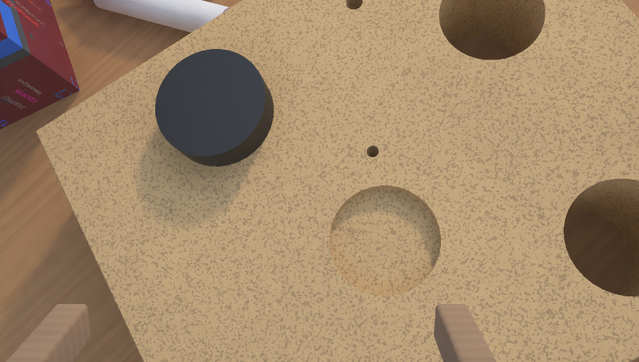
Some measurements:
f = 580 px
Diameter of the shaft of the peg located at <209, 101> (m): 0.040
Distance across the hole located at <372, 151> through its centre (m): 0.004
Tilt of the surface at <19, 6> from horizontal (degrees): 90
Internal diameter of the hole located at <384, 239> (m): 0.037
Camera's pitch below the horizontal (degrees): 73
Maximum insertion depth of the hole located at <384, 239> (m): 0.005
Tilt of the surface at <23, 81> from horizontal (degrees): 90
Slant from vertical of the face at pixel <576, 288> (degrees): 90
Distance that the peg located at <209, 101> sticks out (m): 0.013
